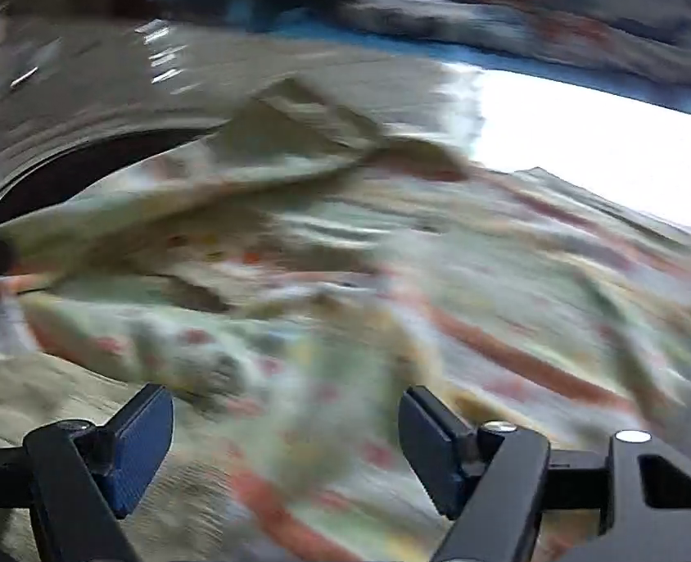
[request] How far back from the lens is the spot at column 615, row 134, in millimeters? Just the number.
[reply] 473
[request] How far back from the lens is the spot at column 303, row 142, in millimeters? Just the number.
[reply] 394
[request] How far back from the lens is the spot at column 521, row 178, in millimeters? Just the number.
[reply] 406
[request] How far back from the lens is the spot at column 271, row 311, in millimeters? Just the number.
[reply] 285
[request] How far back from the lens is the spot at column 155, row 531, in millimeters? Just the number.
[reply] 189
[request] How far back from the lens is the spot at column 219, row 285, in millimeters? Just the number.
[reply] 298
